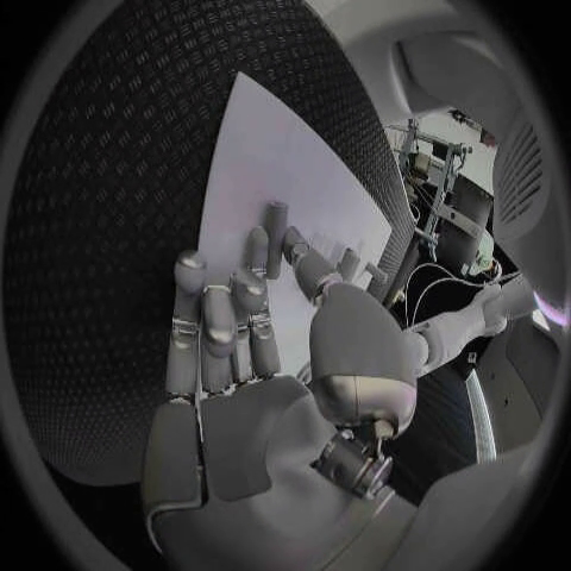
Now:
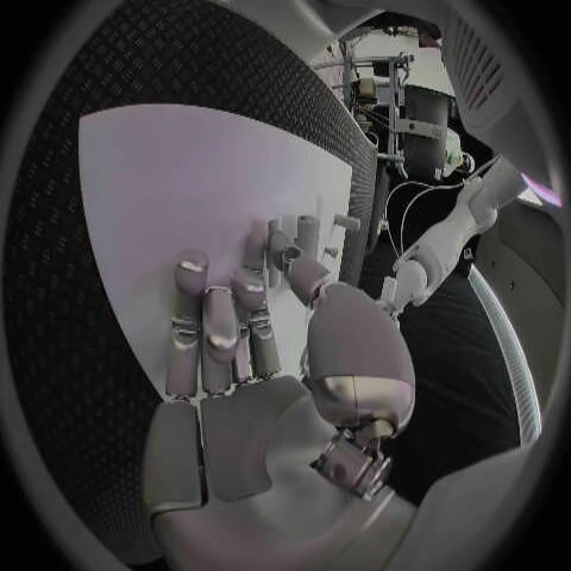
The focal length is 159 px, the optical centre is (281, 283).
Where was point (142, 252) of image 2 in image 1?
[238, 200]
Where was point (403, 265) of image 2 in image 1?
[410, 334]
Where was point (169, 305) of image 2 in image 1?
[238, 253]
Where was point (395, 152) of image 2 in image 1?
[431, 233]
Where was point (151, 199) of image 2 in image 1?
[261, 167]
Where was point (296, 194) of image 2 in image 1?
[347, 228]
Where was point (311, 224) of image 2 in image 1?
[353, 256]
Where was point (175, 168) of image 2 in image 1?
[283, 158]
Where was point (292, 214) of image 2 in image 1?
[339, 242]
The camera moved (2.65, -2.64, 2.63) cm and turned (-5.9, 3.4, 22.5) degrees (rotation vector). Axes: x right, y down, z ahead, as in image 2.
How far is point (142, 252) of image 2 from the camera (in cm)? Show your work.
In image 1: (238, 200)
Lens distortion: too large to triangulate
Depth by eye ≈ 6.9 cm
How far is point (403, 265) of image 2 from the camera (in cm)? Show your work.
In image 1: (410, 334)
Lens distortion: too large to triangulate
Depth by eye ≈ 33.4 cm
